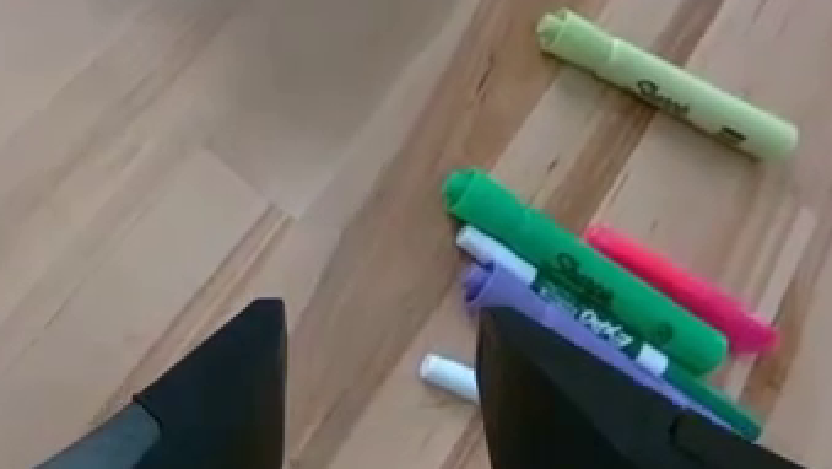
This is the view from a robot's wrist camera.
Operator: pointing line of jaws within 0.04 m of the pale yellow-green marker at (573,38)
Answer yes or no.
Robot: No
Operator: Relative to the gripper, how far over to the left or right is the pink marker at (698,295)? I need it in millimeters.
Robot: Around 134 mm right.
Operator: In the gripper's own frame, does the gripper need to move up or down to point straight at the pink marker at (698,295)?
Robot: Move down.
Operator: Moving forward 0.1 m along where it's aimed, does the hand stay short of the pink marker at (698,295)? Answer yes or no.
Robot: Yes
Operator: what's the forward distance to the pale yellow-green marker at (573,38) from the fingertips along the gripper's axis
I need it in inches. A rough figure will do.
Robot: Approximately 9 in.
